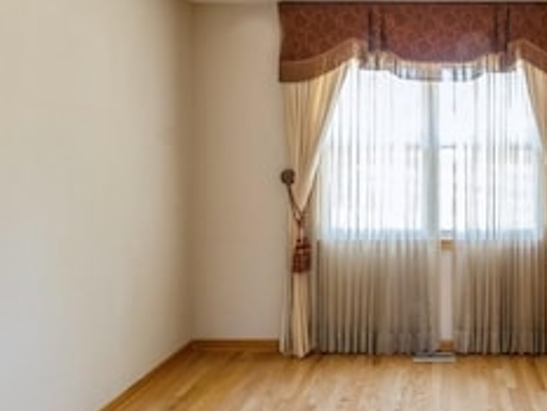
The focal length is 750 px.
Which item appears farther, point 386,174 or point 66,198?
point 386,174

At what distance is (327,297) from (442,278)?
84cm

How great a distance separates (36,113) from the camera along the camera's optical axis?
3.79 metres

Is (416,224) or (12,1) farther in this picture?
(416,224)

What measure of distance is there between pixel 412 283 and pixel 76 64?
2670 mm

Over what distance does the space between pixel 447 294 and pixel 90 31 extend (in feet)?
9.64

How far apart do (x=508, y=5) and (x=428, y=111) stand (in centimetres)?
94

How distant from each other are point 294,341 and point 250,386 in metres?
0.67

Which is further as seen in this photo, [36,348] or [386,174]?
[386,174]

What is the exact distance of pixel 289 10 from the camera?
5.38 meters

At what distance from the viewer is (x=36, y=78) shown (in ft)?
12.4

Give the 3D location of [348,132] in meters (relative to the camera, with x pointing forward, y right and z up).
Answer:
(5.40, 0.55, 0.53)

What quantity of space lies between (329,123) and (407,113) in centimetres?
56

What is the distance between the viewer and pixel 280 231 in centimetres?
563

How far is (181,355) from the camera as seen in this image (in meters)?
5.64

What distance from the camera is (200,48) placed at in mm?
5675

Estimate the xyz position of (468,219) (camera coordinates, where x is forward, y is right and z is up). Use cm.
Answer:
(525, 140, -11)

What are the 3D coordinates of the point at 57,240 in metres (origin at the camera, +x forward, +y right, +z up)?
(3.99, -0.99, -0.16)

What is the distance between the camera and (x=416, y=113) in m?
5.29

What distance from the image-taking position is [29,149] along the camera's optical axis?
12.3 ft

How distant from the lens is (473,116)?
5.18 m
